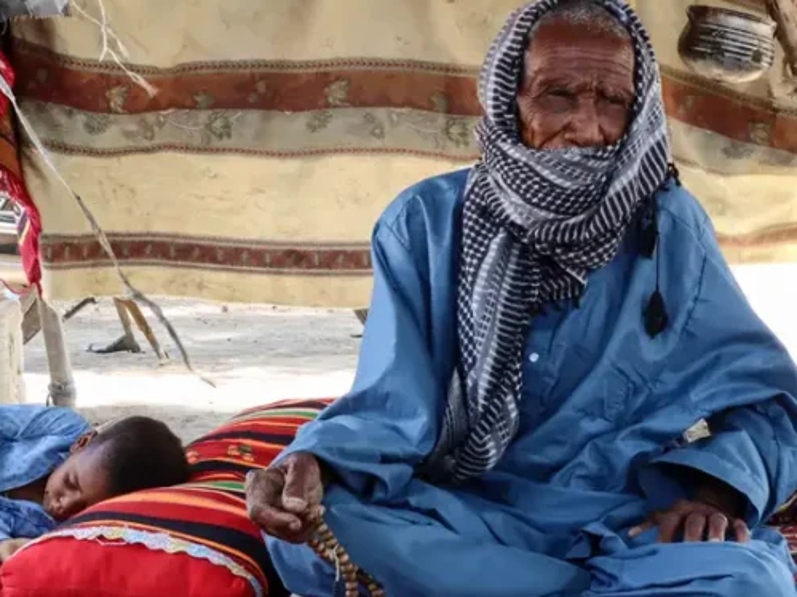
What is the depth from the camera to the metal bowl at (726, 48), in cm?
377.5
